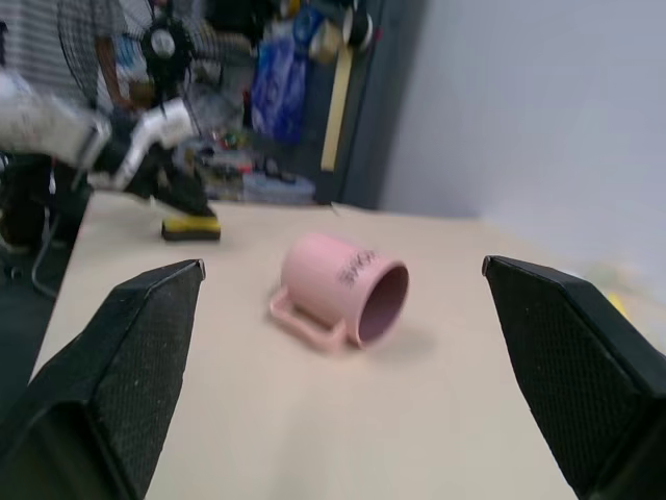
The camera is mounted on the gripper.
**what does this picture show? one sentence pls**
A wrist-camera view of a pink mug tipped over on a light table between two black gripper fingers, with a cluttered workspace blurred in the background.

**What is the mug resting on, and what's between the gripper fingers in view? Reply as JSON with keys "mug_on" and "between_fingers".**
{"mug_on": "pale tabletop", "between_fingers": "pink mug"}

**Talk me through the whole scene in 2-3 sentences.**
A pink mug with dark lettering lies on its side on a pale tabletop, between the two black textured gripper fingers. Further back on the left there's a yellow and black object on the table and a blurry white and black robot arm. Behind that is a cluttered area with a black fan and a blue bag, and a plain light wall fills the right side.

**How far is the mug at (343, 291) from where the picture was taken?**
approx. 317 millimeters

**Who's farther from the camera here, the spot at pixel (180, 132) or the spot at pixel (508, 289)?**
the spot at pixel (180, 132)

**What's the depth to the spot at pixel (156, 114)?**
approx. 429 millimeters

